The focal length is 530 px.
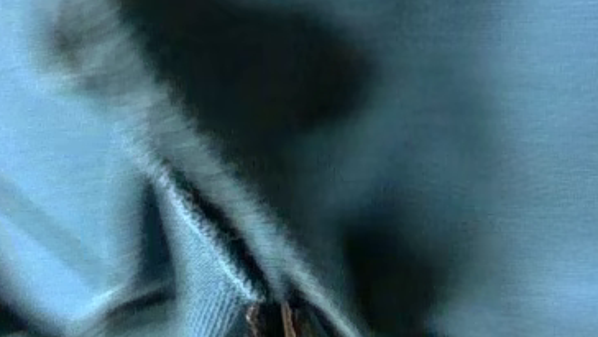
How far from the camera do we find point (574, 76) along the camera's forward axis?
91mm

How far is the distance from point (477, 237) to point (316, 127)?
0.039 meters

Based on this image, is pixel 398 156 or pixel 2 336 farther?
pixel 2 336

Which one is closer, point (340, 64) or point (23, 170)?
point (340, 64)

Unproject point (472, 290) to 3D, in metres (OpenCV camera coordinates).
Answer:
(0.035, 0.024, 0.110)

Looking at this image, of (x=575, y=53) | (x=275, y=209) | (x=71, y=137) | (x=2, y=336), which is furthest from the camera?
(x=2, y=336)

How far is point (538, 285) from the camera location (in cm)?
10.4

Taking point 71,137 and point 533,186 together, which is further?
point 71,137

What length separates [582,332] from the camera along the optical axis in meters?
0.103

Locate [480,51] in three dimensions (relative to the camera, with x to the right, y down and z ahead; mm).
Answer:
(33, -21, 96)

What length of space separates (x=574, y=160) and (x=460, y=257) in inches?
1.14

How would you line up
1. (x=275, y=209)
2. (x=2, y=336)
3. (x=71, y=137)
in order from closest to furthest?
1. (x=275, y=209)
2. (x=71, y=137)
3. (x=2, y=336)

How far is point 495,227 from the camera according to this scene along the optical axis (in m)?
0.105

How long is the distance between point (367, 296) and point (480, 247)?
0.026 metres

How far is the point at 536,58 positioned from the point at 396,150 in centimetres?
3.1

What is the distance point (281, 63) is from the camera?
0.108m

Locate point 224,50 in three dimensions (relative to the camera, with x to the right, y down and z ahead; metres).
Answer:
(-0.015, -0.024, 0.108)

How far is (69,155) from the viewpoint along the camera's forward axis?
0.135 m

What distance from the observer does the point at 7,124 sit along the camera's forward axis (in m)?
0.141

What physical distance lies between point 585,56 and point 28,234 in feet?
0.458

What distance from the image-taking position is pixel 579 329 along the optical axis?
0.103 m

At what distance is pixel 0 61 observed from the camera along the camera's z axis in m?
0.137

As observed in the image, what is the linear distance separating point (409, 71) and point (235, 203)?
4.3cm
